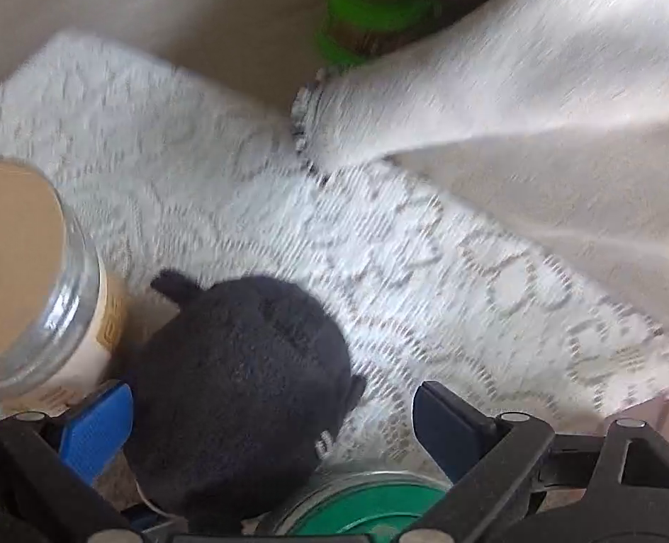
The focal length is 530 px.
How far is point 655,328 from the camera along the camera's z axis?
9.10 inches

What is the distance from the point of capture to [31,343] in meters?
0.123

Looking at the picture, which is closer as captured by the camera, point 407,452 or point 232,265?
point 407,452

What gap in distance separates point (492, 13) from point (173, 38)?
1.084 feet

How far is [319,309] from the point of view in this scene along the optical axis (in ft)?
0.553

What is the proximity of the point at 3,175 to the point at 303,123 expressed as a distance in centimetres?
11.2

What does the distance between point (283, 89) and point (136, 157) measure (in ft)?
0.516

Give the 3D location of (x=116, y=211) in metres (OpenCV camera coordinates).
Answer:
(-0.109, -0.031, 0.250)

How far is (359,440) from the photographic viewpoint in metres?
0.210

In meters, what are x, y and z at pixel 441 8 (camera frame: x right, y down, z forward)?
(0.085, -0.195, 0.355)

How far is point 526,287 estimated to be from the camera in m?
0.241

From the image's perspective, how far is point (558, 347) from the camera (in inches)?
9.06

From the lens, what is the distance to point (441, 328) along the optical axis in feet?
0.763

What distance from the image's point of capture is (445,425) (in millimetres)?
116

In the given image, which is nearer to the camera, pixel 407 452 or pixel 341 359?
pixel 341 359

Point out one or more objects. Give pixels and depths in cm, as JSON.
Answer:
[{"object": "cream blanket", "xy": [582, 139], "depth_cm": 17.1}, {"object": "green-lidded jar", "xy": [363, 507], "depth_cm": 12.4}, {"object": "black plush toy", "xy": [242, 388], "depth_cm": 14.8}]

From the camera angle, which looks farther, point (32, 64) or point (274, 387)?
point (32, 64)

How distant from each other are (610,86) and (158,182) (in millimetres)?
212
